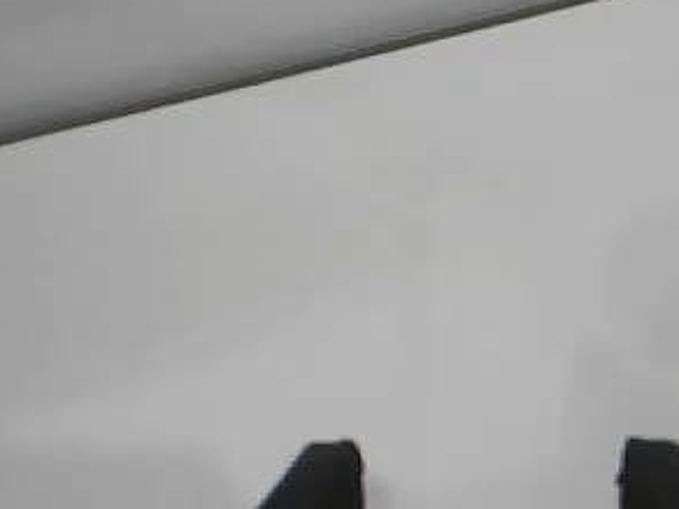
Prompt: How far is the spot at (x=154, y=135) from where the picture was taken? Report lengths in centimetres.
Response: 29.7 centimetres

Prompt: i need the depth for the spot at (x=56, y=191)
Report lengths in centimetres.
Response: 29.1 centimetres

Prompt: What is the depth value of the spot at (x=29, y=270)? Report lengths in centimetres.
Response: 28.5 centimetres

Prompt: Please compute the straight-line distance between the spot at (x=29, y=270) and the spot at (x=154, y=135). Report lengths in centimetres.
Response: 4.3 centimetres

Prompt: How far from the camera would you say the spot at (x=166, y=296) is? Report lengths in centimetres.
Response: 28.5 centimetres

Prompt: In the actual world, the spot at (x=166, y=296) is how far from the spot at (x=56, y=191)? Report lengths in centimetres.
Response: 3.6 centimetres

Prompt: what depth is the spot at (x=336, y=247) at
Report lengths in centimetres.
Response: 29.1 centimetres

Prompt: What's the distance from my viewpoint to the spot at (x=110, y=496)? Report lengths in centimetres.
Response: 27.0 centimetres

